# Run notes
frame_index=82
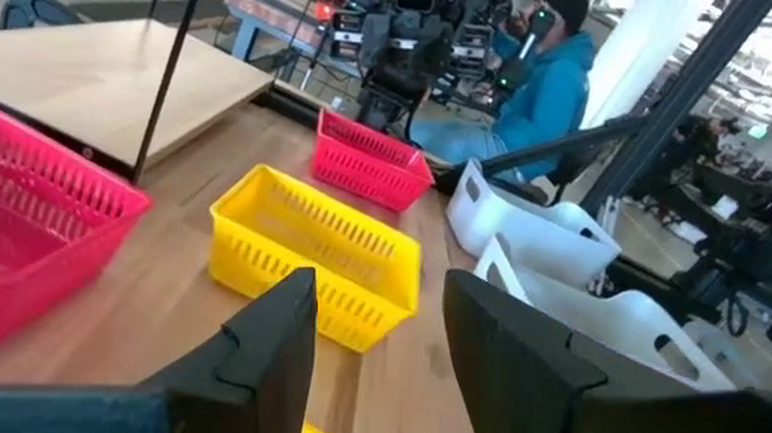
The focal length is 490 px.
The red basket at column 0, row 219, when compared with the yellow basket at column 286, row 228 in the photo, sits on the left.
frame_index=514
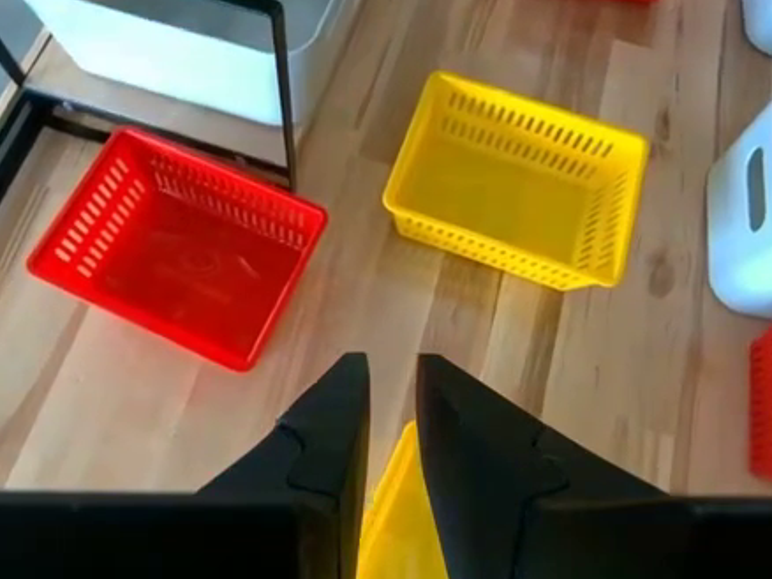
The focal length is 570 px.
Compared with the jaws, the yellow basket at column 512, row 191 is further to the right in the image.
